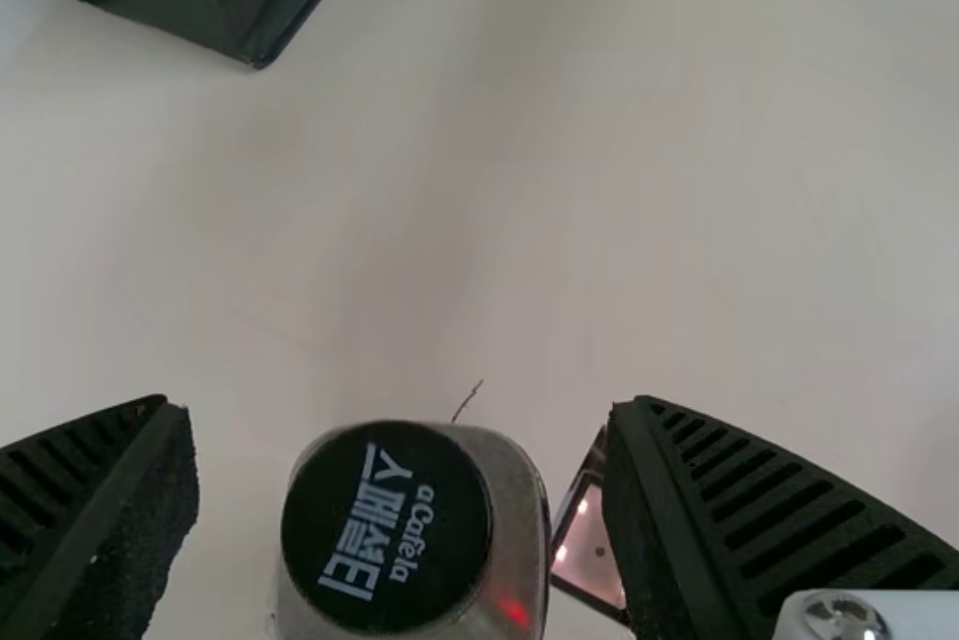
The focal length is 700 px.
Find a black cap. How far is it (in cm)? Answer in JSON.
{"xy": [384, 528], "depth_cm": 12.6}
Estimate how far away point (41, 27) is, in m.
0.39
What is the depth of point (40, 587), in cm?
7.6
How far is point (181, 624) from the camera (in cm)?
27.7
